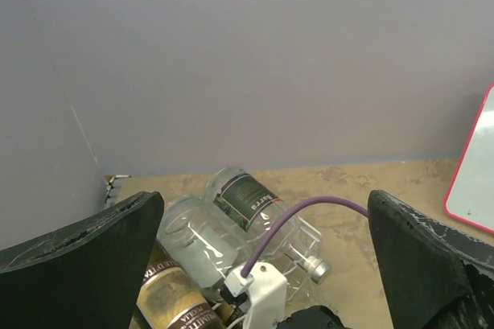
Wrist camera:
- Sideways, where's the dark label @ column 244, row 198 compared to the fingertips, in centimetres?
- 4.9 centimetres to the left
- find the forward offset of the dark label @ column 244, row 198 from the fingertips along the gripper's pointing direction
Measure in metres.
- around 0.211 metres
